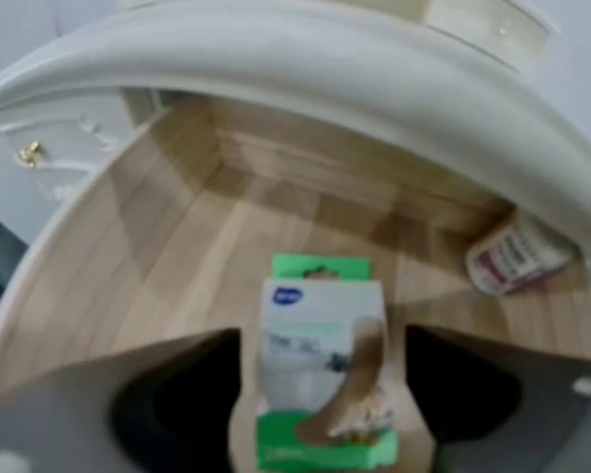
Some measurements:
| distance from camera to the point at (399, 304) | 5.5in |
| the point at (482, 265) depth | 5.4in |
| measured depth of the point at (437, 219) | 6.5in |
